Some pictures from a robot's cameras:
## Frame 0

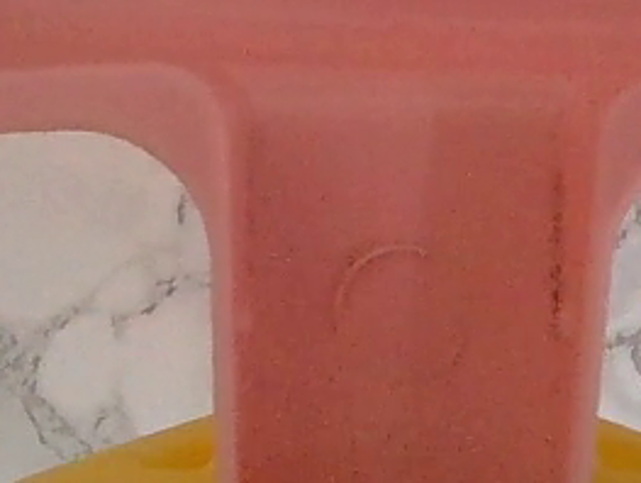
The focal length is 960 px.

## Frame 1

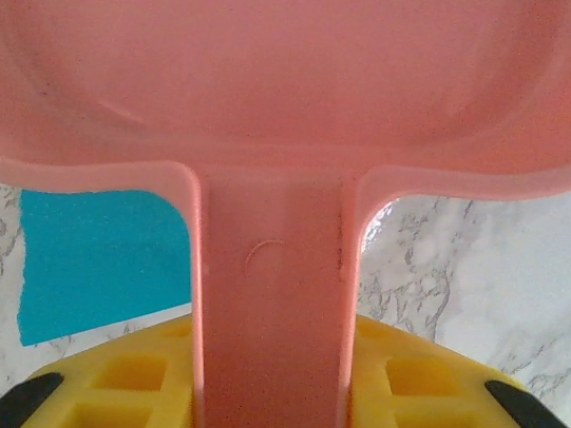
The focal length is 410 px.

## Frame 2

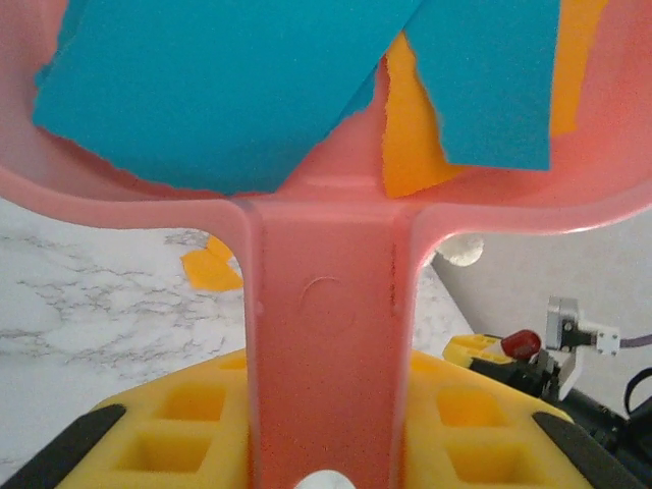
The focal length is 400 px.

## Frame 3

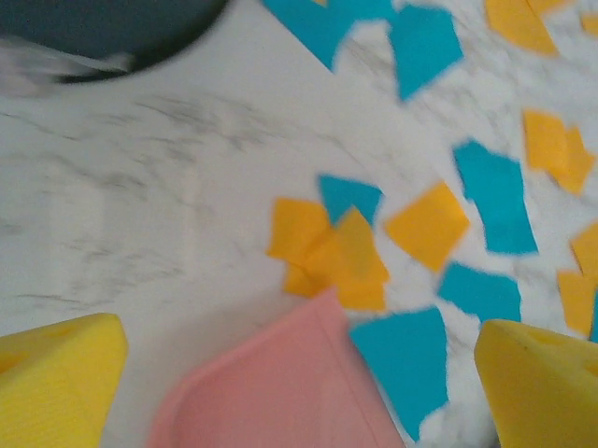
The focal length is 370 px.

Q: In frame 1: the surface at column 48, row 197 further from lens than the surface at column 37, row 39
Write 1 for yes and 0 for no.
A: 1
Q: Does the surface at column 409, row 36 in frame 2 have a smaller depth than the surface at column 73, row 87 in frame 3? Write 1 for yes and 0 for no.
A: 1
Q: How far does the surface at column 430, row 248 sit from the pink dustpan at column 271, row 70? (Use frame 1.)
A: 77 mm
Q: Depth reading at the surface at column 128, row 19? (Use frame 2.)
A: 77 mm
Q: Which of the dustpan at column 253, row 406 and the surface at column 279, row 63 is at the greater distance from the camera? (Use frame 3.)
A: the surface at column 279, row 63
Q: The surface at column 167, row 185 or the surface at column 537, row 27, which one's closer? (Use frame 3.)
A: the surface at column 167, row 185
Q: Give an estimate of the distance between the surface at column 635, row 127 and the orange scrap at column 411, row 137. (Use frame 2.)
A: 41 mm
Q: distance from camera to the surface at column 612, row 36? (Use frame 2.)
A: 80 mm
